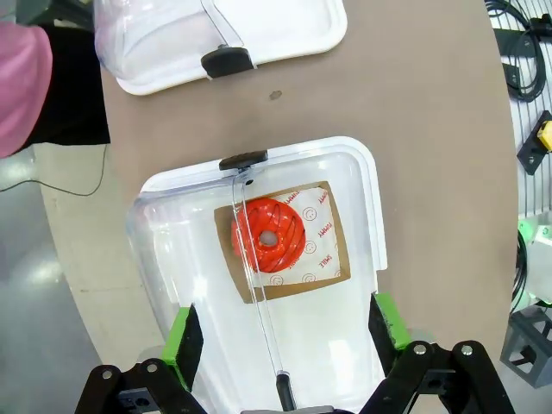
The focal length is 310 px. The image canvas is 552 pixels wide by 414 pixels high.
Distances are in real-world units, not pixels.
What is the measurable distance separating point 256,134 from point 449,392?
35.4cm

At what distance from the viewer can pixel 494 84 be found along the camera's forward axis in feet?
1.170

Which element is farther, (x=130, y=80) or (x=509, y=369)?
(x=509, y=369)

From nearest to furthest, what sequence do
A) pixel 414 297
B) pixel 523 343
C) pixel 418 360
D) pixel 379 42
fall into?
1. pixel 418 360
2. pixel 379 42
3. pixel 414 297
4. pixel 523 343

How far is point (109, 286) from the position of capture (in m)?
1.464

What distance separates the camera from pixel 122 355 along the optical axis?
5.046 ft

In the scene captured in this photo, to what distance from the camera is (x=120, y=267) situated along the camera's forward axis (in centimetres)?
143.7

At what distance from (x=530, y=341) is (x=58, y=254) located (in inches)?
105.52

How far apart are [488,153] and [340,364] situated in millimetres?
394

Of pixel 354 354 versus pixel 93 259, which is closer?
pixel 354 354

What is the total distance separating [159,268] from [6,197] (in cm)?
178.6

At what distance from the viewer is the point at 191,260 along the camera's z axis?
0.417 m

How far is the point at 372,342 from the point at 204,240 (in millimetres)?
294

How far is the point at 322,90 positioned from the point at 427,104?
0.146 meters

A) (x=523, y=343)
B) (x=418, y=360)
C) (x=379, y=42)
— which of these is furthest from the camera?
(x=523, y=343)

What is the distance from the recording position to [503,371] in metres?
1.431

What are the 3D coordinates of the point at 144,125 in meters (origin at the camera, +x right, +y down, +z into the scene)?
(-0.179, -0.117, 0.389)

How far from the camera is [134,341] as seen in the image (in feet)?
4.953

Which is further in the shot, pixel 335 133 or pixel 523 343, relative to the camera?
pixel 523 343

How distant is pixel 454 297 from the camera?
0.427m

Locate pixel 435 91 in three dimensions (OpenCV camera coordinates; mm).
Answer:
(217, -163, 365)

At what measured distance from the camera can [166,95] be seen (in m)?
0.380

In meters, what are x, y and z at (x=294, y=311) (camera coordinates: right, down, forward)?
(0.027, 0.143, 0.429)
